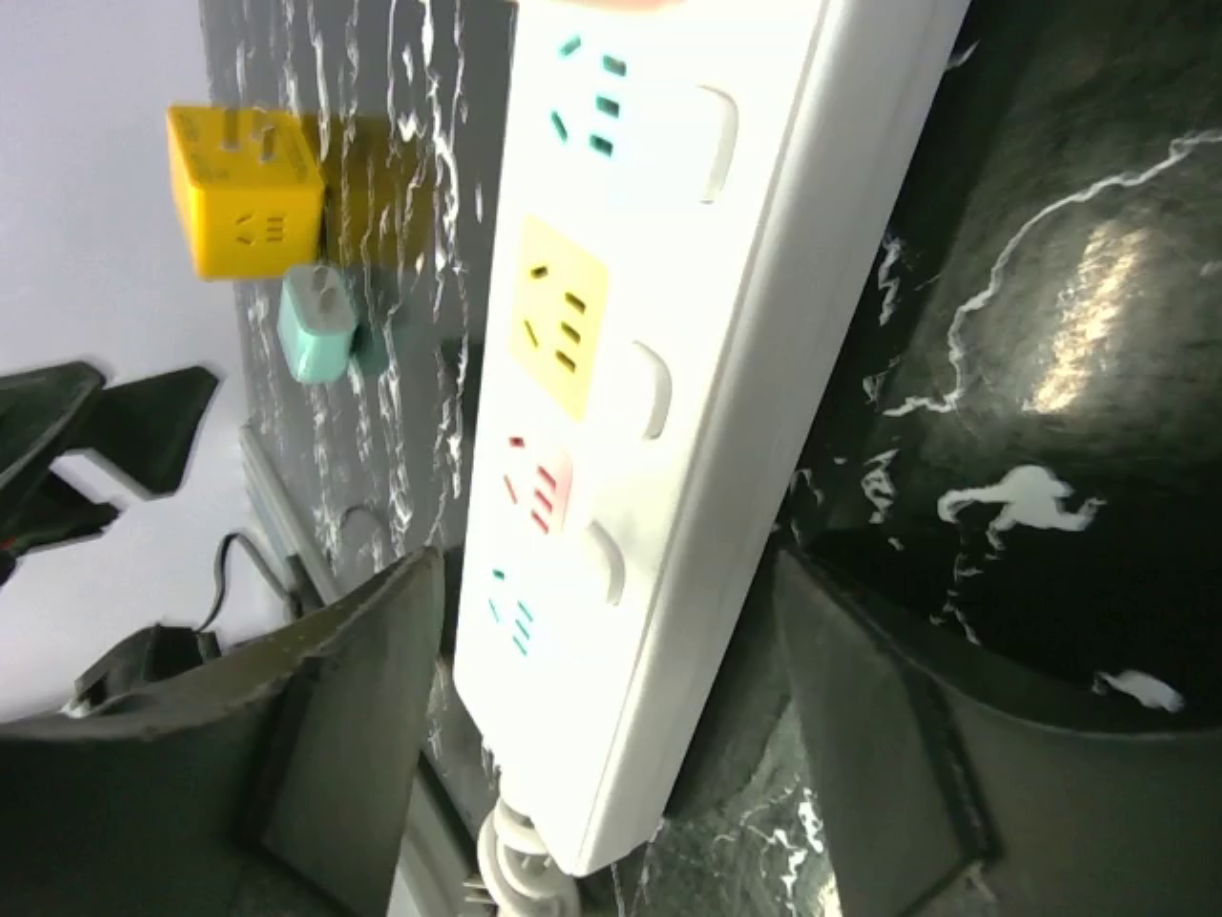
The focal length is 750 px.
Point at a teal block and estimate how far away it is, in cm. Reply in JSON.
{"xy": [316, 325], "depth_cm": 35.4}
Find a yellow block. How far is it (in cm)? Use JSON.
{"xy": [243, 170], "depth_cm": 34.9}
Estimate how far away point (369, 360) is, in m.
0.360
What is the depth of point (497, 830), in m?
0.237
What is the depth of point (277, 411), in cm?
57.8
